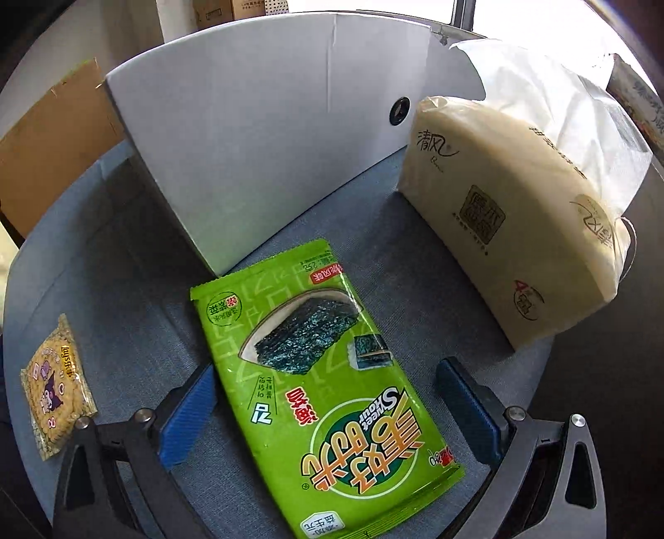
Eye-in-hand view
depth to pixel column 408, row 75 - 12.7 centimetres
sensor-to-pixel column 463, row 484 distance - 8.4 centimetres
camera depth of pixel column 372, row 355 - 10.2 centimetres
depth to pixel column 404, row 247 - 14.5 centimetres
